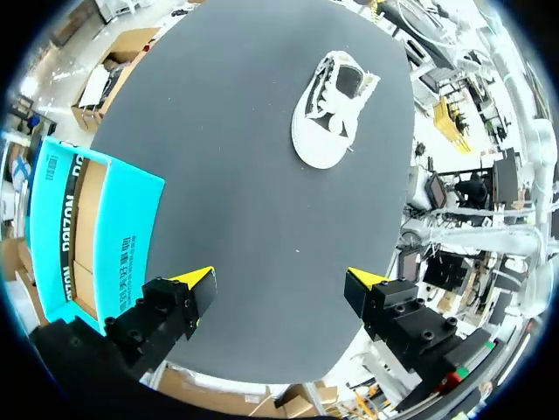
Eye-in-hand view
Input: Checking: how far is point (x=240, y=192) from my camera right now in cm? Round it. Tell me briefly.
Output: Close to 28 cm.
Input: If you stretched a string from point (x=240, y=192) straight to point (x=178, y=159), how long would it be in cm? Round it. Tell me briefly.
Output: Around 12 cm.
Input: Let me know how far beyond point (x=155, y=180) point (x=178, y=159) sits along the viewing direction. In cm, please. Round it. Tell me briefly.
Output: Looks like 4 cm.
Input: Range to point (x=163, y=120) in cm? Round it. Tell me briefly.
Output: 25 cm.
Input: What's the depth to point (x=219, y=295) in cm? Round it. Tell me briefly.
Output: 27 cm, roughly.
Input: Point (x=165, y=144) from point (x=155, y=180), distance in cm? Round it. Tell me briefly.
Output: Roughly 7 cm in a straight line.
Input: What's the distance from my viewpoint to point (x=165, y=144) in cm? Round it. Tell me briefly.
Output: About 25 cm from the camera.
